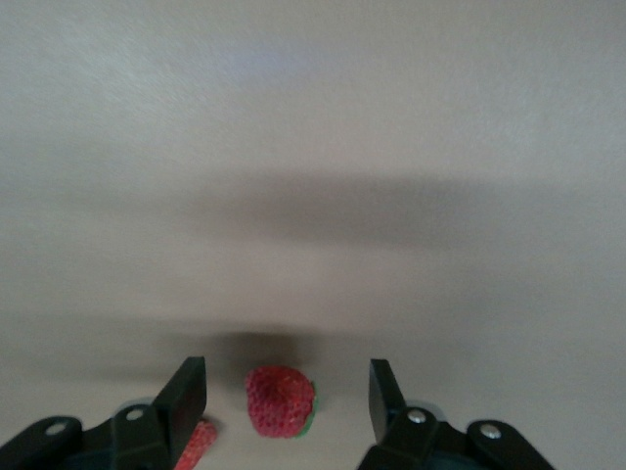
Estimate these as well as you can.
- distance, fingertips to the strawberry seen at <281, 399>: 14 mm
